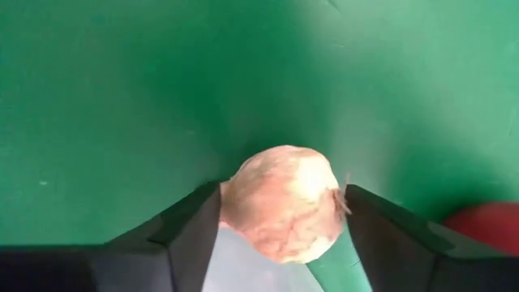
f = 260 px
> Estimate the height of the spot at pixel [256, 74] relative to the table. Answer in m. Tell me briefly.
Relative to the table, the height of the spot at pixel [256, 74] is 0.000 meters.
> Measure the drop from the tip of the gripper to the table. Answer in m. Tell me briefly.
The fingertips are 0.018 meters off the table.
